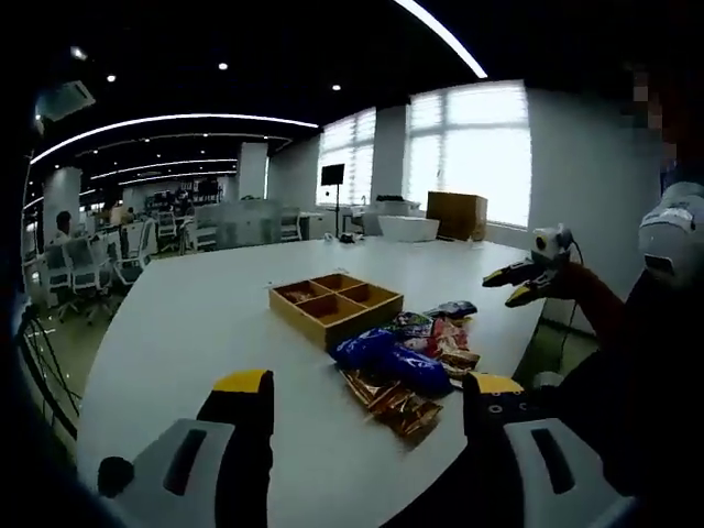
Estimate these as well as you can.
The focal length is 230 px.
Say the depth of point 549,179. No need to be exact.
Its depth is about 1.59 m.
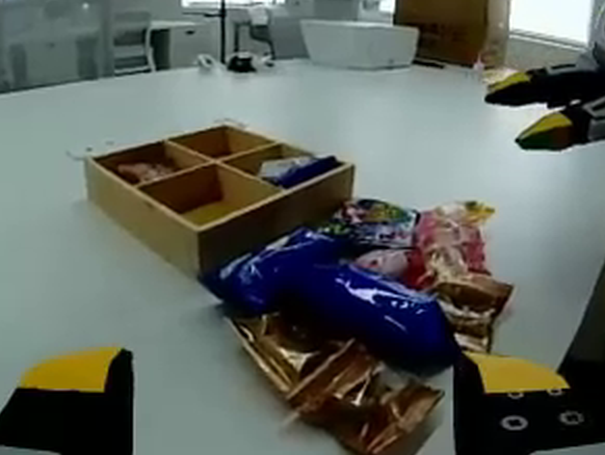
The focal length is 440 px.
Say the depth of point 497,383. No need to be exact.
Its depth is about 0.09 m.
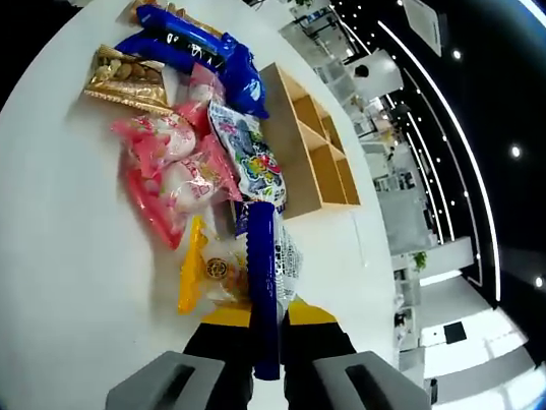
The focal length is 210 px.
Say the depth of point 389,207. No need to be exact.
Its depth is about 1.22 m.
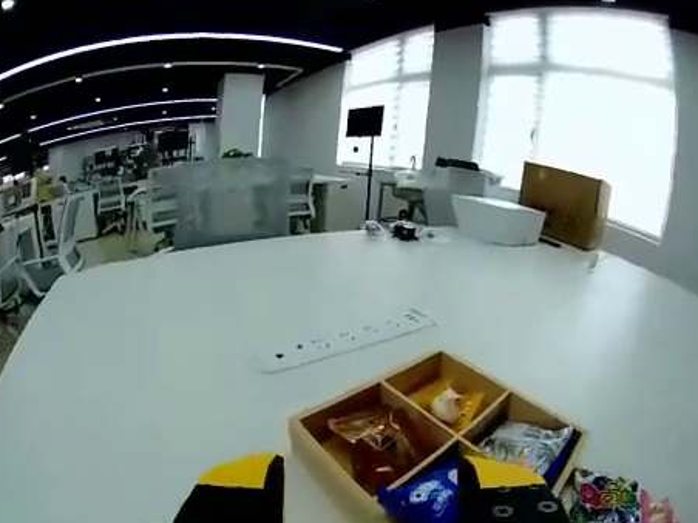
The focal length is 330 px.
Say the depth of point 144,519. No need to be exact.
Its depth is about 0.16 m.
